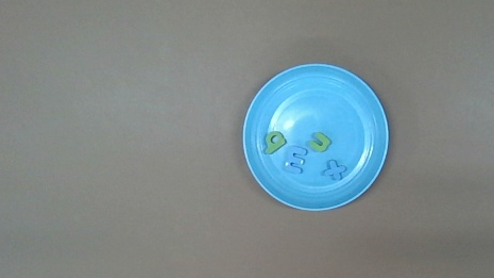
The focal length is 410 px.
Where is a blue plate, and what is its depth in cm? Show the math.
Position in the image: (316, 126)
Edge pixels: (316, 64), (316, 210)
Size in the image = 210 - 64 = 146 px
Actual size ~ 19.9 cm
Depth = focal length * actual size / size in the image = 410 * 19.9 / 146 = 55.9 cm
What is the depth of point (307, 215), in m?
0.61
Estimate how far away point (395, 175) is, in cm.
59.4
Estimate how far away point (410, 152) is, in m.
0.59
